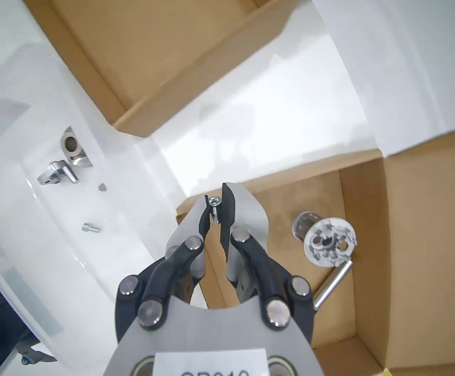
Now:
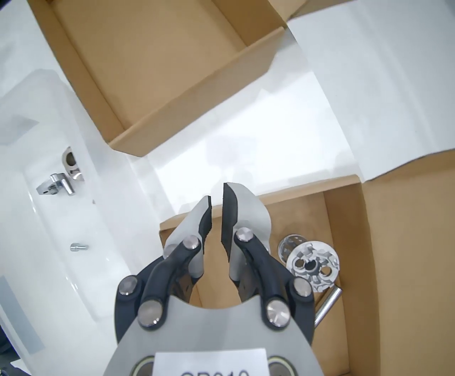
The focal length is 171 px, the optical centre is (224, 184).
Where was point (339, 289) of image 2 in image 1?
[350, 261]
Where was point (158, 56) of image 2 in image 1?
[155, 20]
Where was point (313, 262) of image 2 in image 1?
[330, 238]
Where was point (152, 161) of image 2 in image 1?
[157, 141]
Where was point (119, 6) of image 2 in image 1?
out of view
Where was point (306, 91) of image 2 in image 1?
[323, 57]
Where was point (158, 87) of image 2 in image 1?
[158, 57]
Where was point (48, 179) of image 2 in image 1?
[48, 168]
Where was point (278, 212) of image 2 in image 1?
[291, 190]
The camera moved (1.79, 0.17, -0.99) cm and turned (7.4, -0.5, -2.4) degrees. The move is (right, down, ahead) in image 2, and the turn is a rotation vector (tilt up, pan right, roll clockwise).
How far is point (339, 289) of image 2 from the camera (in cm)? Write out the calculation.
Match in image 1: (350, 261)
Lens distortion: too large to triangulate
Depth ≈ 22.5 cm
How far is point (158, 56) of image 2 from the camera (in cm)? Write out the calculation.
Match in image 1: (155, 20)
Lens distortion: too large to triangulate
Depth ≈ 23.0 cm
